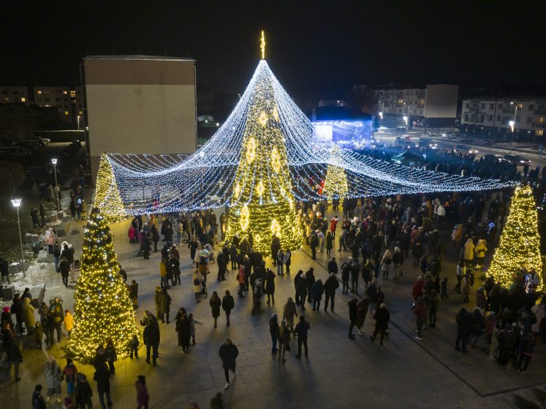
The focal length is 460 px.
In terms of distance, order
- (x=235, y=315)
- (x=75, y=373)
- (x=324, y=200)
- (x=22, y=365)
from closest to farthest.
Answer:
(x=75, y=373) → (x=22, y=365) → (x=235, y=315) → (x=324, y=200)

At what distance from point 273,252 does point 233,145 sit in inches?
963

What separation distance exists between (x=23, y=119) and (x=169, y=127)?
35184mm

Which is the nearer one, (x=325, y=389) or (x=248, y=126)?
(x=325, y=389)

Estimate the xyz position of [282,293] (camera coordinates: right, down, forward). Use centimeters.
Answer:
(29, 267, 1371)

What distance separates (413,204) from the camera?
892 inches

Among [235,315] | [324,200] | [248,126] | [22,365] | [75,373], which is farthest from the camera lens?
[324,200]

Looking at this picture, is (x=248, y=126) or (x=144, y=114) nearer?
(x=248, y=126)

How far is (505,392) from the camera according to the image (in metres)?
9.15

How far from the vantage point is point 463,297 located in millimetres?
13283

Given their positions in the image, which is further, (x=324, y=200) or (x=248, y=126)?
(x=324, y=200)

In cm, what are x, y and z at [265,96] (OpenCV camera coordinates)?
(-29, -385, 1627)

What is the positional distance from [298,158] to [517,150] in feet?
94.0

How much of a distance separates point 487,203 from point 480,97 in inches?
1732

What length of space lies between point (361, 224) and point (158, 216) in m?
9.69

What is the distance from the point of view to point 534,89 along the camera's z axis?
63279mm

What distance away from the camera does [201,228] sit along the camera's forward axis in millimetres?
17359

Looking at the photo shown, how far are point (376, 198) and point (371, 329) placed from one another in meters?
13.4

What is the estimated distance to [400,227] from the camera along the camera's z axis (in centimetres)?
1810

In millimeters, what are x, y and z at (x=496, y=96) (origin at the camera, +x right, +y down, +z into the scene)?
(30484, -14791, 64105)

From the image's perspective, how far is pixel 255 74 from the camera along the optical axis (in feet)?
53.1

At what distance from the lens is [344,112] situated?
5229cm

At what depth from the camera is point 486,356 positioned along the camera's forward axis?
34.2 ft
